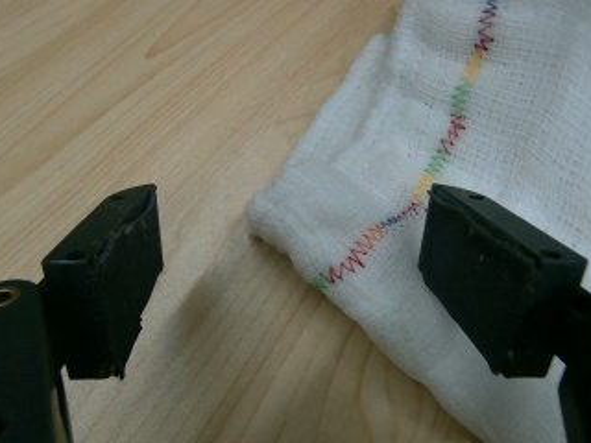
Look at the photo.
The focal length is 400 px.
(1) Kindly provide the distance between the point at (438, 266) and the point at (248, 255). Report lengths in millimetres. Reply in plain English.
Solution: From the point at (438, 266) to the point at (248, 255) it is 54 mm.
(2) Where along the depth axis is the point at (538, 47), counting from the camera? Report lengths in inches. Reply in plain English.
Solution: The point at (538, 47) lies at roughly 4.9 in from the camera.
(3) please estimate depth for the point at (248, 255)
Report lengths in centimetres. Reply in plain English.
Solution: The point at (248, 255) lies at roughly 12.0 cm from the camera.
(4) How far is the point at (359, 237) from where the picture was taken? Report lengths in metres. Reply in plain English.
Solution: The z-distance from the camera to the point at (359, 237) is 0.099 m.
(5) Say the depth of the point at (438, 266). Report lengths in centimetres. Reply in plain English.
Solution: Relative to the camera, the point at (438, 266) sits at a depth of 9.2 cm.
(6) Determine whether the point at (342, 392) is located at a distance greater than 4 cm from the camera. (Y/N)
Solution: Y
